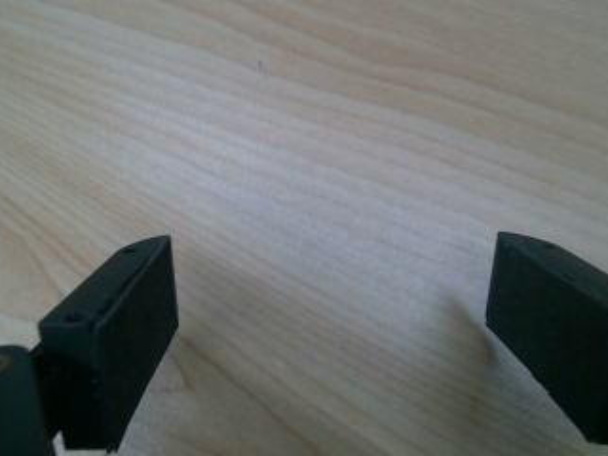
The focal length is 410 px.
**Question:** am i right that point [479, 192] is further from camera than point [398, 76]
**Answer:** nope

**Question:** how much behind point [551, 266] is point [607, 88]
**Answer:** 6.9 centimetres

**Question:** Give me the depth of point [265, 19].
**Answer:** 15.8 centimetres

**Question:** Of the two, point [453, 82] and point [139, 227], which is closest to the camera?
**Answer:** point [139, 227]

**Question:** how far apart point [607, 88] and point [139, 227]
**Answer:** 16.0 centimetres

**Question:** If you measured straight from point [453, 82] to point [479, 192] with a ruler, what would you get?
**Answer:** 4.4 centimetres

